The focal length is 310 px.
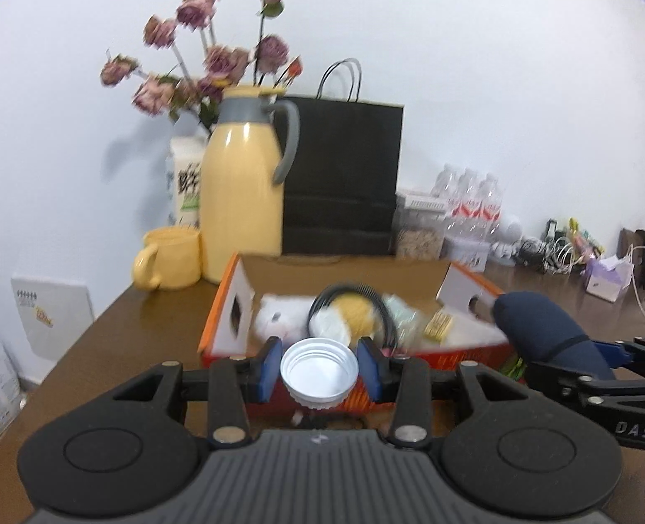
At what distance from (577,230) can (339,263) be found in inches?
33.97

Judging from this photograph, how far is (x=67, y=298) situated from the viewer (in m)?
0.719

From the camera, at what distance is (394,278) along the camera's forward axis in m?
0.450

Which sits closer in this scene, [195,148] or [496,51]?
[195,148]

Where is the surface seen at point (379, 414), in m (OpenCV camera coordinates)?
(0.049, 0.130, 0.240)

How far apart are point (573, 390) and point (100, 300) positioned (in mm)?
1009

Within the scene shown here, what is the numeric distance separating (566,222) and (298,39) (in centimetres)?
94.1

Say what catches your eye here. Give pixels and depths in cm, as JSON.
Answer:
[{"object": "red box", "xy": [223, 318], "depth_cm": 26.3}]

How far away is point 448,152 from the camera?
2.250ft

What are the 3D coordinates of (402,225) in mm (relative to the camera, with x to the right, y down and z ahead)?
(163, -75, 616)

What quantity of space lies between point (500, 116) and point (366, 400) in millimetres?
786

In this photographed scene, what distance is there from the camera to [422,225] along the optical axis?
0.607 metres

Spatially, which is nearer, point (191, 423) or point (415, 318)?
point (191, 423)

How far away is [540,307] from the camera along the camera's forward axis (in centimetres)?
18.5

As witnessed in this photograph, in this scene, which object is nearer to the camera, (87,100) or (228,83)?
(228,83)

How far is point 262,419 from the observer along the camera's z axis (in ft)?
0.729

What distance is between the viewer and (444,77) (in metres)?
0.620

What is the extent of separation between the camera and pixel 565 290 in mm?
574
